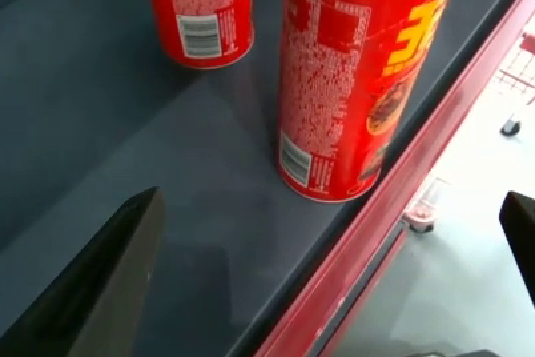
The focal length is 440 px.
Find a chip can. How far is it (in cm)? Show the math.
Position in the image: (201, 4)
Edge pixels: (156, 23), (252, 23)
Size in pixels = 252 - 156 = 96 px
Actual size: about 6.1 cm
Distance = focal length * actual size / size in pixels = 440 * 6.1 / 96 = 28.0 cm
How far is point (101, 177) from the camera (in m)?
0.265
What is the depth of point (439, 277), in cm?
128.2
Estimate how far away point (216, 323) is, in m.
0.231
